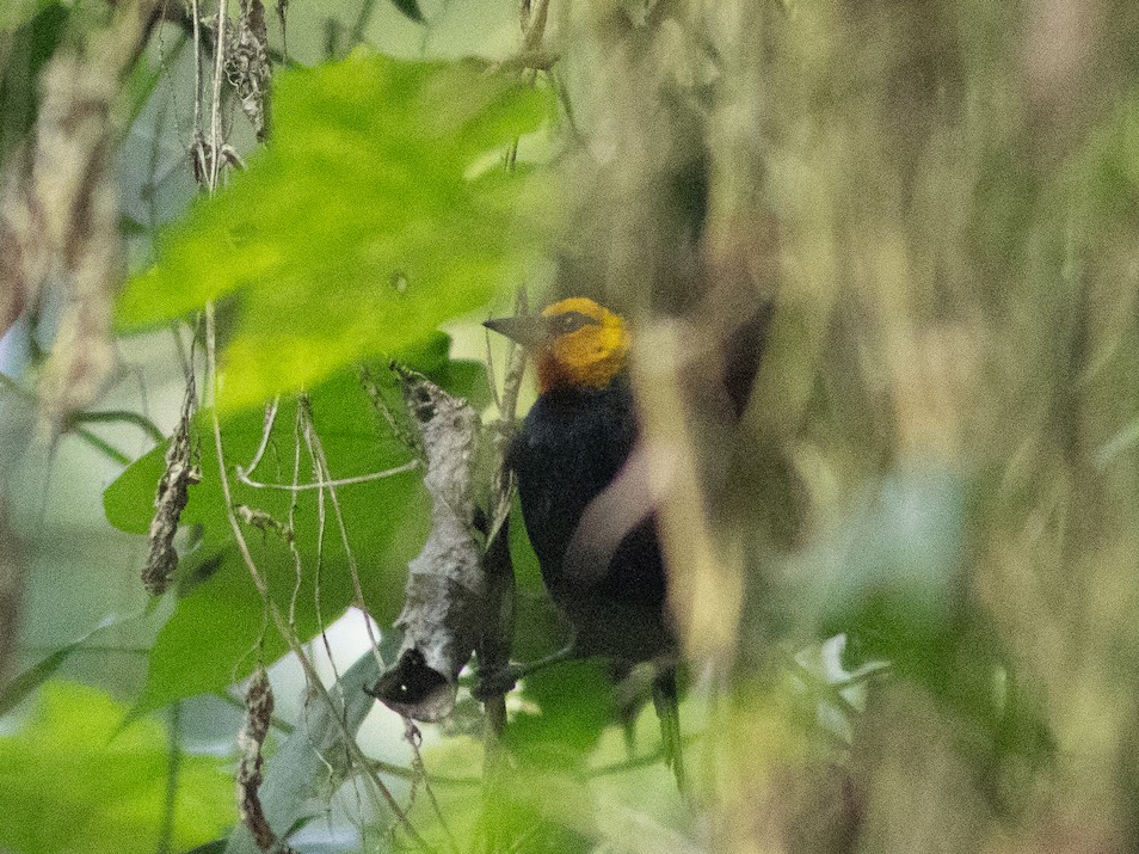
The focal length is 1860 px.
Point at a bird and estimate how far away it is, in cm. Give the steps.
Position in the image: (599, 495)
Edges: (586, 301), (676, 766)
Apparent size = √((676 - 586)² + (766 - 301)²) = 474 px
Physical size ≈ 15.5 cm
Distance from the camera = focal length · physical size / apparent size = 1860 · 15.5 / 474 = 60.8 cm
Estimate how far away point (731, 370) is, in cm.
49.9
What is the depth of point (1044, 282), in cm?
43.7
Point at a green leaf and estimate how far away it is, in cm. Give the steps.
Position in the image: (356, 221)
Edges: (128, 329), (549, 92)
Apparent size = √((549 - 128)² + (329 - 92)²) = 483 px
Physical size ≈ 12.4 cm
Distance from the camera = focal length · physical size / apparent size = 1860 · 12.4 / 483 = 47.8 cm
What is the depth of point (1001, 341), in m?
0.435
